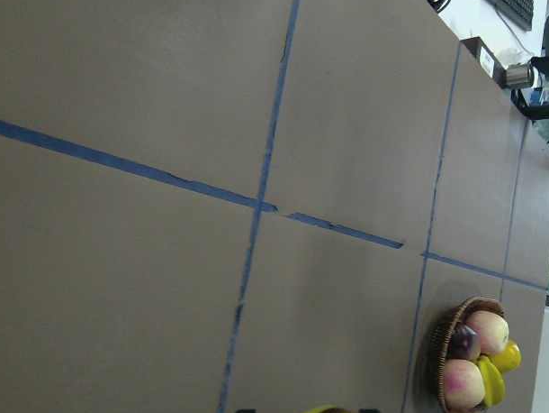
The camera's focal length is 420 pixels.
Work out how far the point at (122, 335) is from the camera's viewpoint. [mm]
359mm
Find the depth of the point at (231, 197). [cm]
43.0cm
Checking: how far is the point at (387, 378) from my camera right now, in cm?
65.4cm
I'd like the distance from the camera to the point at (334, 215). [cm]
54.5cm
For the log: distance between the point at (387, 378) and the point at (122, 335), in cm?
45.5cm
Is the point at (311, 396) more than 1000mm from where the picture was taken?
no
